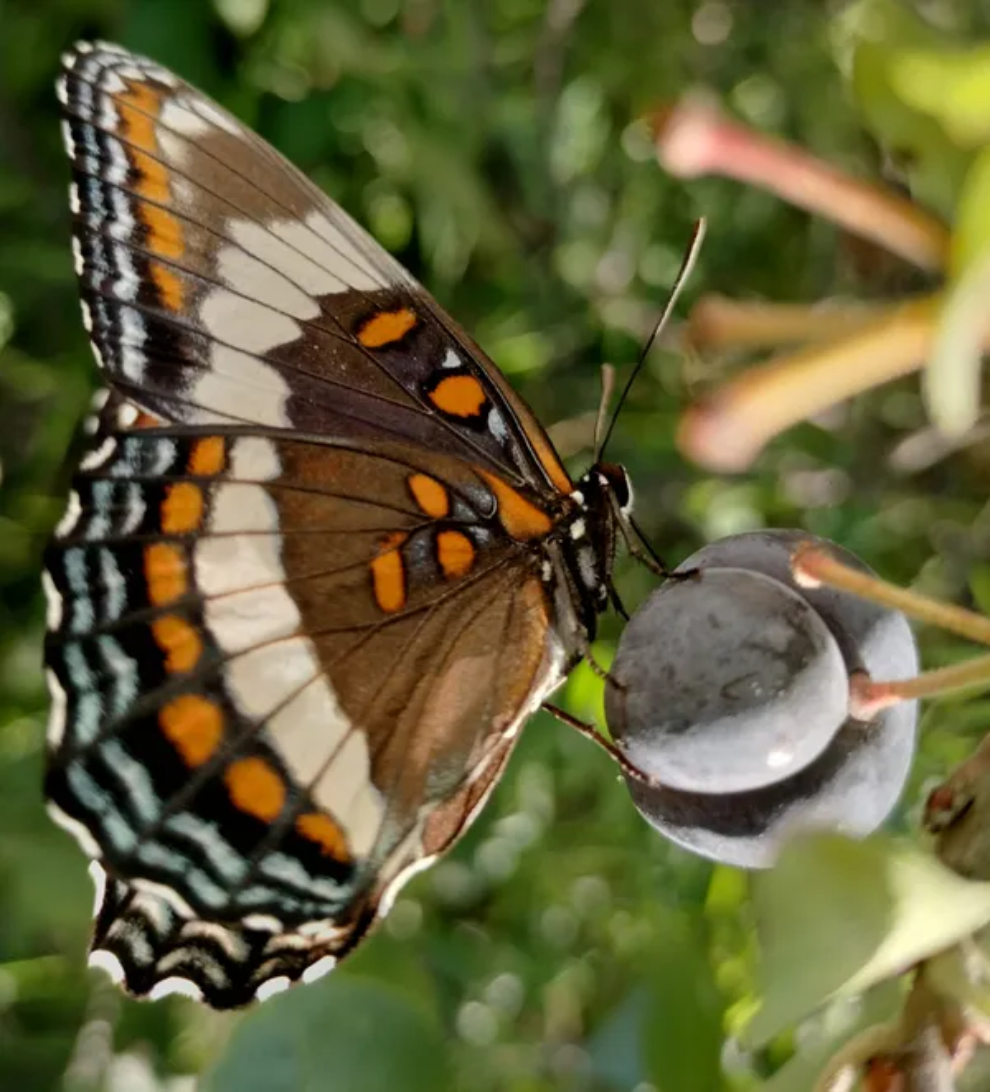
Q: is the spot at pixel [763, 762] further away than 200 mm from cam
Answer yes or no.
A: No.
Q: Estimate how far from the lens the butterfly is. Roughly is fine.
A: Roughly 134 mm.
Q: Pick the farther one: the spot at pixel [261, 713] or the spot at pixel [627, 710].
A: The spot at pixel [261, 713] lies farther out.
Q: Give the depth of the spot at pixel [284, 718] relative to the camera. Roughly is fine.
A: Roughly 132 mm from the viewpoint.
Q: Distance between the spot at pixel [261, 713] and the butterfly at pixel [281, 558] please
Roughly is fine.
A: That's roughly 10 mm.
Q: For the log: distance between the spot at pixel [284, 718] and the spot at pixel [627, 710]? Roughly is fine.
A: Roughly 39 mm.
